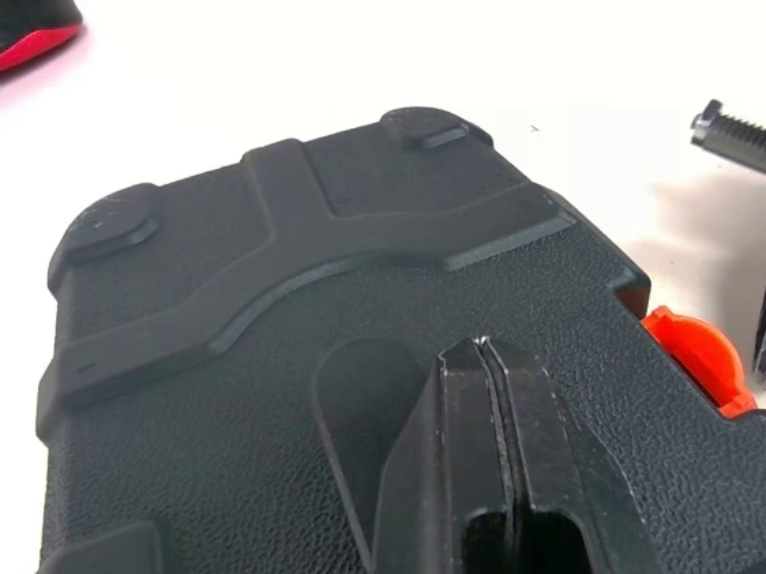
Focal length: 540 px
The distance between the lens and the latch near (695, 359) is 10.8 centimetres.
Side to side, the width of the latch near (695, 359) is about 1.0 centimetres.
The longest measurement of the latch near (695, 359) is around 2.7 centimetres.
